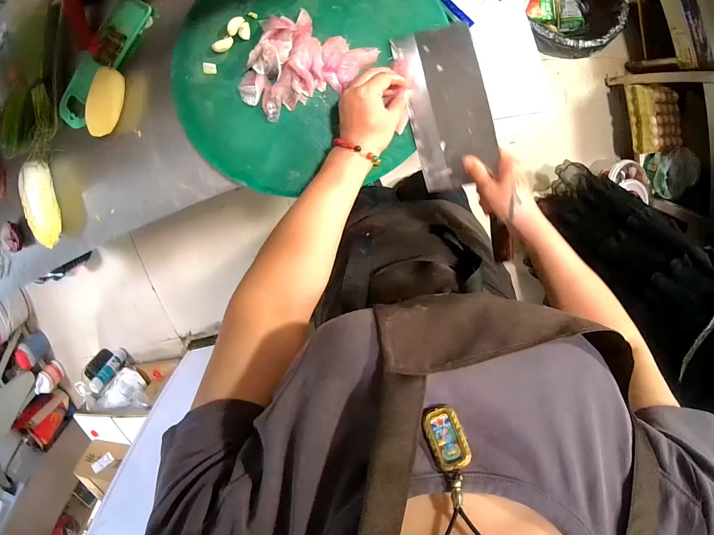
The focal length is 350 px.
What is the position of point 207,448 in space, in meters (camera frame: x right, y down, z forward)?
(-0.095, 0.114, 0.183)

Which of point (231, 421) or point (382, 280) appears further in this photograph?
point (382, 280)

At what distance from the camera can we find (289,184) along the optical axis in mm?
487

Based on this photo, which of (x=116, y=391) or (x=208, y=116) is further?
(x=116, y=391)

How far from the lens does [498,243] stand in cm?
46.6

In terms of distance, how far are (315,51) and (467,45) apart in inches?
7.98

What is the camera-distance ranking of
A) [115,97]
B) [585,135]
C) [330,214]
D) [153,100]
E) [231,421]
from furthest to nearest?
[585,135]
[153,100]
[115,97]
[330,214]
[231,421]

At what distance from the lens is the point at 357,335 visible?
0.21m

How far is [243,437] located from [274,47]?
441mm

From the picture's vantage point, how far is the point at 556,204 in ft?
3.66

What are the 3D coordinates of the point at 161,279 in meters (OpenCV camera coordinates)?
(-0.970, 0.060, 1.525)

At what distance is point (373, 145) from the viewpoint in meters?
0.39

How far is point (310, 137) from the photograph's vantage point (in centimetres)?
45.7

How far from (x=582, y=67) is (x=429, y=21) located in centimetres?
137.1

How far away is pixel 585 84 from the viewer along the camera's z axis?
4.000ft

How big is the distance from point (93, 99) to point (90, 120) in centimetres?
3.9

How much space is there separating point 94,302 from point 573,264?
7.068 ft

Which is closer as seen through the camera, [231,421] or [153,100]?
[231,421]

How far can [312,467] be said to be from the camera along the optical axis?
0.522 ft

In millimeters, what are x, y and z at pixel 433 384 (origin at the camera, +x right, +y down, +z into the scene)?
(43, 67, 185)

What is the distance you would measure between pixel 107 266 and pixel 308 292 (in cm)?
171.7

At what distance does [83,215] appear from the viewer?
54.5 centimetres

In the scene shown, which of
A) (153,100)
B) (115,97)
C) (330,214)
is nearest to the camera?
(330,214)
